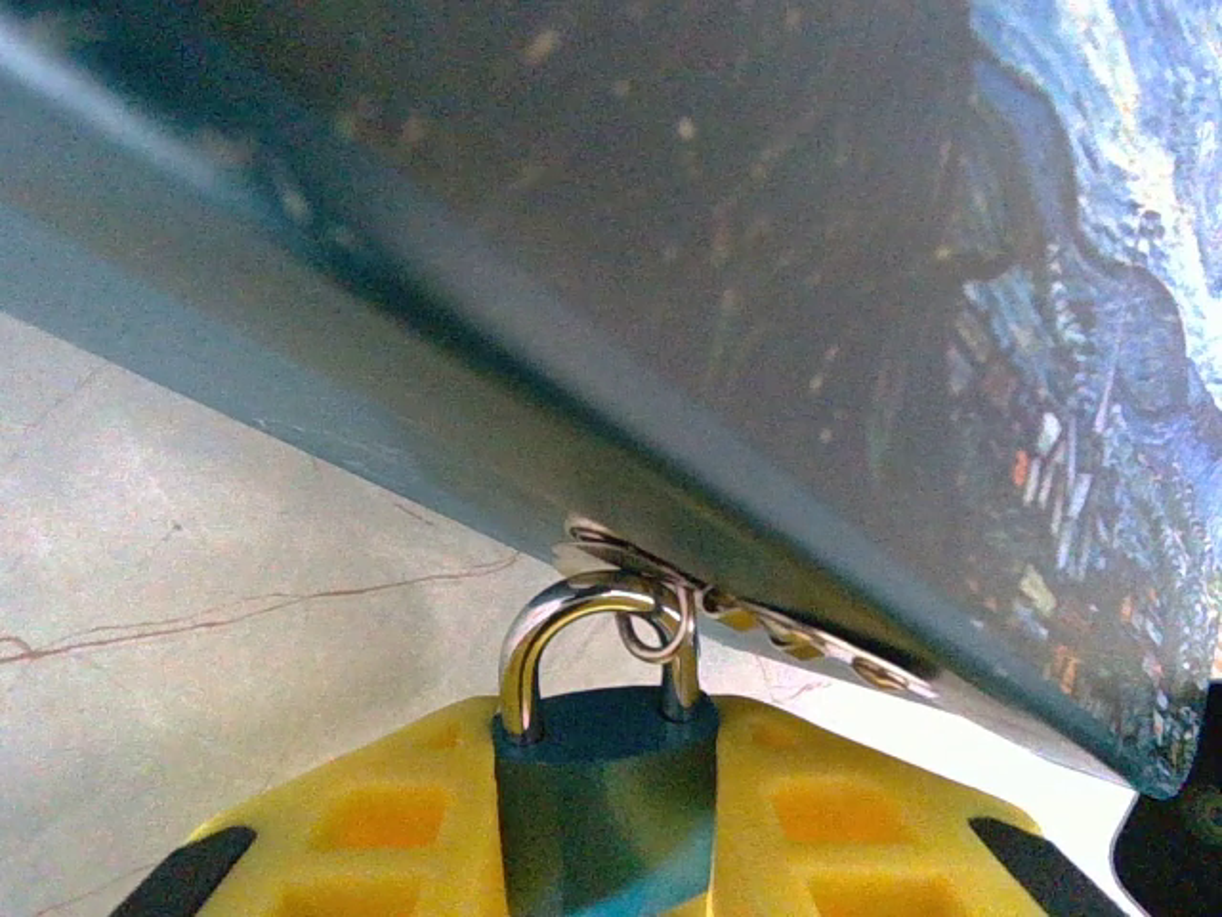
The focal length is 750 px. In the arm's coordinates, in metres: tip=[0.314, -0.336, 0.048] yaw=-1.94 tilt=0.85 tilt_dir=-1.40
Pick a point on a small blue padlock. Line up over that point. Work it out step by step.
Small blue padlock: pixel (600, 824)
Going straight down, the gripper lands at: (470, 686)
Offset right in the picture ≈ -0.011 m (measured in the arm's xy plane; from this camera angle, the point appears right of the landing spot)
Offset up in the picture ≈ -0.001 m
Picture right, in the arm's axes = (cos(yaw), sin(yaw)) = (cos(-1.94), sin(-1.94)) = (-0.361, -0.933)
Picture up, in the arm's axes = (-sin(yaw), cos(yaw)) = (0.933, -0.361)
Move = offset right × picture right + offset up × picture up = -0.011 × (-0.361, -0.933) + (-0.001) × (0.933, -0.361) = (0.003, 0.011) m
Target = tip + move = (0.314, -0.336) + (0.003, 0.011) = (0.317, -0.325) m
Distance to move = √(0.003² + 0.011²) = 0.011 m
Lined up before moving (within 0.02 m)? 0.011 < 0.02, so yes
